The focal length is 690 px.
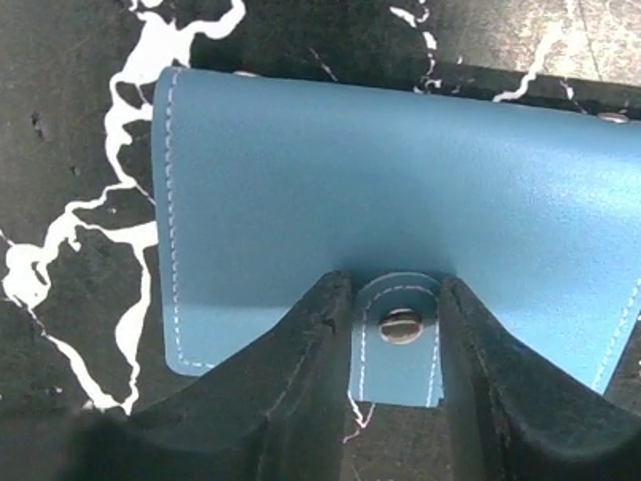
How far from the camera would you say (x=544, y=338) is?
0.150 metres

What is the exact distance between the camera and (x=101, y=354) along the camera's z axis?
195mm

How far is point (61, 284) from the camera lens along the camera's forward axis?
7.11 inches

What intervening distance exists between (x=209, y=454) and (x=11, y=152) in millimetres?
131

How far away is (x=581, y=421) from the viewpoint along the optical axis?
7.2 cm

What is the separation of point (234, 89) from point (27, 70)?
0.047 m

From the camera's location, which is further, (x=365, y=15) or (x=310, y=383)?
(x=365, y=15)

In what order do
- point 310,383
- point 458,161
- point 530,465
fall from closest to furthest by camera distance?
point 530,465 → point 310,383 → point 458,161

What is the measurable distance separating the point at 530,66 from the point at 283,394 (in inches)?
3.38

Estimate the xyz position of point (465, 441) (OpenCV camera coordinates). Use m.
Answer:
(0.020, 0.028, 0.096)

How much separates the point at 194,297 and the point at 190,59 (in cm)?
5.1

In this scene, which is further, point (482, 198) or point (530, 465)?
point (482, 198)

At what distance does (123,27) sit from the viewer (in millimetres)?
139

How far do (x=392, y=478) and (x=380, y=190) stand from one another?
11.6 cm

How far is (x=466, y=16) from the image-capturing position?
0.426ft

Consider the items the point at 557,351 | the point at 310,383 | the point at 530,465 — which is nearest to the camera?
the point at 530,465

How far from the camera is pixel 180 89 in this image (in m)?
0.132

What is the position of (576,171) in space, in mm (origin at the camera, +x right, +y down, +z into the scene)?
(49, -13, 127)

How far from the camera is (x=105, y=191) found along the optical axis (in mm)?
163

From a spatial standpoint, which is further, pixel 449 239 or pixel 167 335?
pixel 167 335

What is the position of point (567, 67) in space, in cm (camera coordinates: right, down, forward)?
(5.0, -3.5, 13.3)

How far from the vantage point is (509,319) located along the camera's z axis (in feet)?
0.488
